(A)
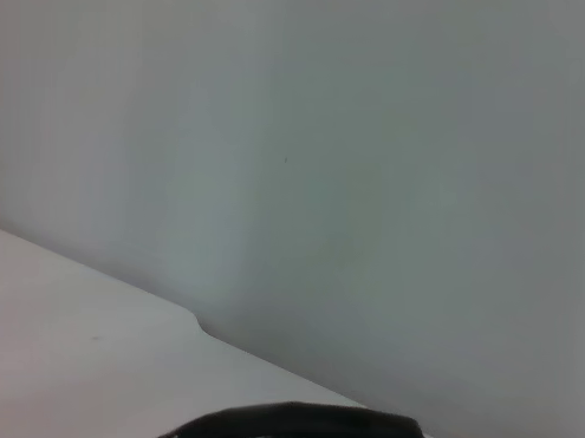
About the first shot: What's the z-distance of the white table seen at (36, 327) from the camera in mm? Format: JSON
{"answer_mm": 598}

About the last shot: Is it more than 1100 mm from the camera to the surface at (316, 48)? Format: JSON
{"answer": false}

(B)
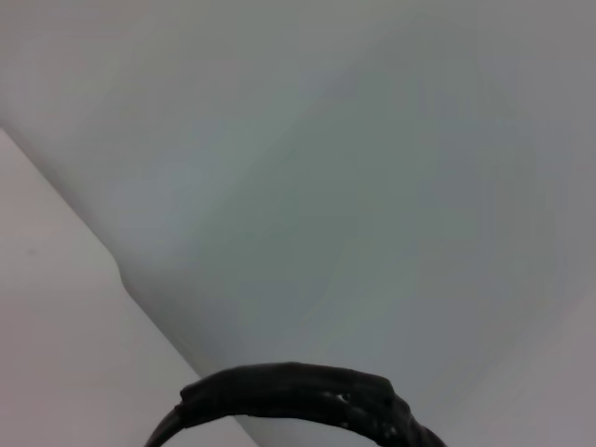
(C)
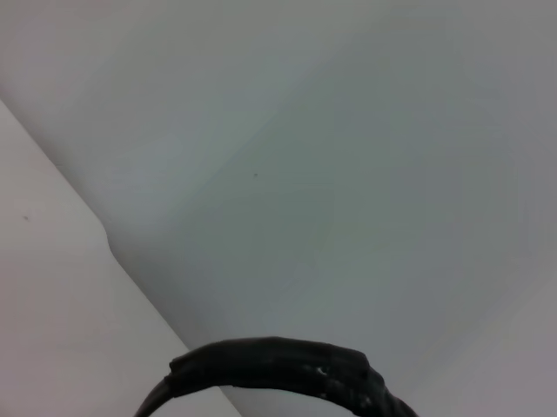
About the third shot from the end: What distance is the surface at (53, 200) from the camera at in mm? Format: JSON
{"answer_mm": 789}

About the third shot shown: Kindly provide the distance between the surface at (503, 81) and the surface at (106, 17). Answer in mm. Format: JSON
{"answer_mm": 416}

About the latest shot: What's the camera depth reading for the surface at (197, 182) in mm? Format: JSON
{"answer_mm": 537}

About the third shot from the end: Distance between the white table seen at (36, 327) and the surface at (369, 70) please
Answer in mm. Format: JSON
{"answer_mm": 341}

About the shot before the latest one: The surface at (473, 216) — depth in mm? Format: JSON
{"answer_mm": 459}

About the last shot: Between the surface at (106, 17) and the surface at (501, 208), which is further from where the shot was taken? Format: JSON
{"answer": "surface at (106, 17)"}

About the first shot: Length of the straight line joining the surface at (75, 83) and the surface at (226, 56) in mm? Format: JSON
{"answer_mm": 215}

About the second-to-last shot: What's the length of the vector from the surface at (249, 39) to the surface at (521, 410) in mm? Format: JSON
{"answer_mm": 400}

